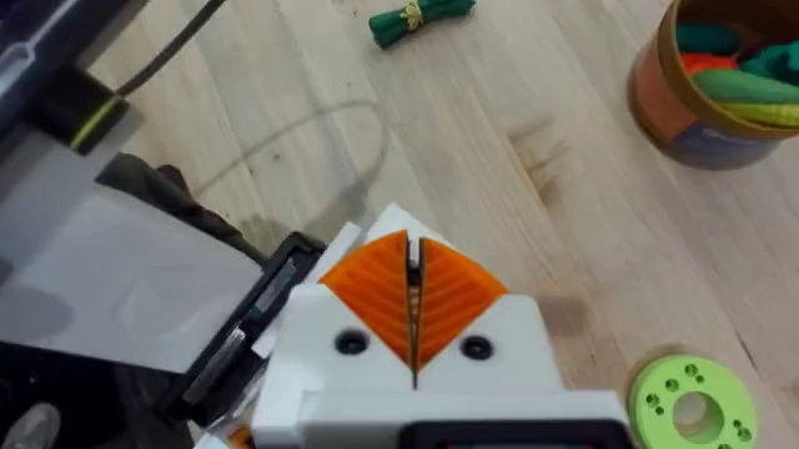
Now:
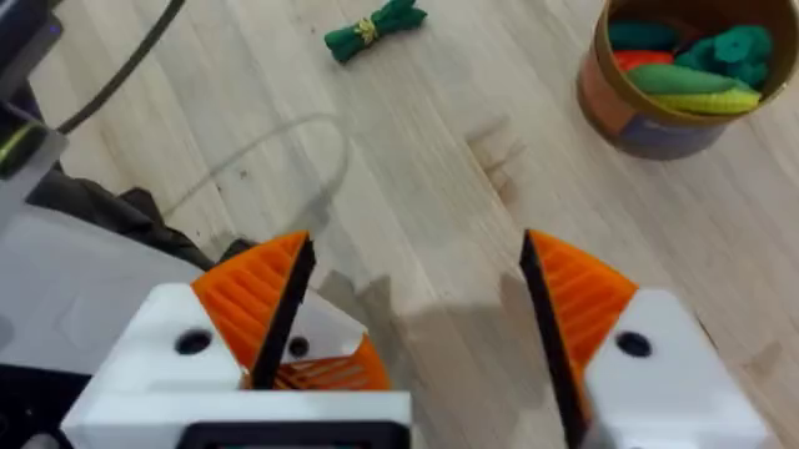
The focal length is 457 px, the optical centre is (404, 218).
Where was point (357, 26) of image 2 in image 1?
[403, 11]
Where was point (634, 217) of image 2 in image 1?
[679, 228]
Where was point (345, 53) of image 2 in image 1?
[388, 38]
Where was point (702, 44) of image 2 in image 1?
[772, 51]
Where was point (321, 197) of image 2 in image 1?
[356, 187]
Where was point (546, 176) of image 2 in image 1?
[590, 179]
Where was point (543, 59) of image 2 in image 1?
[594, 57]
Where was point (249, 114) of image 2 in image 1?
[285, 96]
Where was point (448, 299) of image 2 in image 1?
hidden
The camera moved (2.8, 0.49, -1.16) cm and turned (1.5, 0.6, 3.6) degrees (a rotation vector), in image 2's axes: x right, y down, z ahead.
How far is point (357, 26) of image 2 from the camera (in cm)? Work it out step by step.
Same point in image 1: (403, 11)
Lens distortion: small
Corrected for the turn = (403, 11) rotated by (-1.5, -0.6, -3.6) degrees = (386, 26)
Shift in x = 386 − 357 = 29 px
Pixels from centre = 386 − 404 = -18 px
Depth = (focal length × move right − pixels from centre × move ahead) ÷ shift = (457 × 2.8 − (-18) × (-1.16)) ÷ 29 = (1279.6 − 20.88) ÷ 29 = 1258.72 ÷ 29 = 43.4 cm
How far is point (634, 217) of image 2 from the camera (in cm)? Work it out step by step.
Same point in image 1: (679, 228)
Lens distortion: small
Corrected for the turn = (679, 228) rotated by (-1.5, -0.6, -3.6) degrees = (673, 223)
Shift in x = 673 − 634 = 39 px
Pixels from centre = 673 − 404 = 269 px
Depth = (focal length × move right − pixels from centre × move ahead) ÷ shift = (457 × 2.8 − 269 × (-1.16)) ÷ 39 = (1279.6 − (-312.04)) ÷ 39 = 1591.64 ÷ 39 = 40.8 cm
